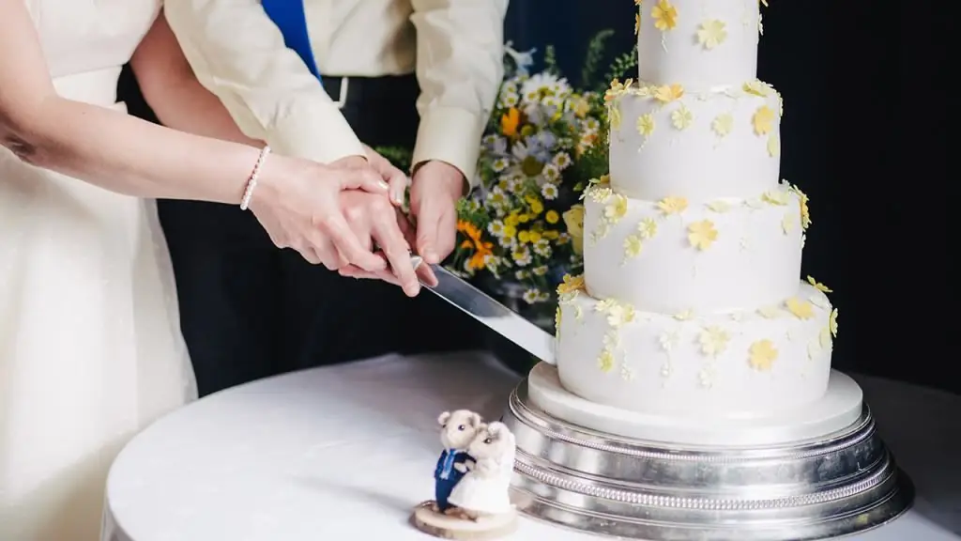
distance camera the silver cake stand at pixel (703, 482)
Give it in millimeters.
approximately 1615 millimeters
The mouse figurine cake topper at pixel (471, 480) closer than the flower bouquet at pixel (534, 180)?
yes
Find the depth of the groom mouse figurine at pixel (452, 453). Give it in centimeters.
approximately 161.7 centimeters
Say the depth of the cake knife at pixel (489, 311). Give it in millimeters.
approximately 1820 millimeters
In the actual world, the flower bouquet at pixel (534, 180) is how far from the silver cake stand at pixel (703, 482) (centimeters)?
approximately 55.8 centimeters
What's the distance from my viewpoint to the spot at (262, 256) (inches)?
approximately 95.7 inches
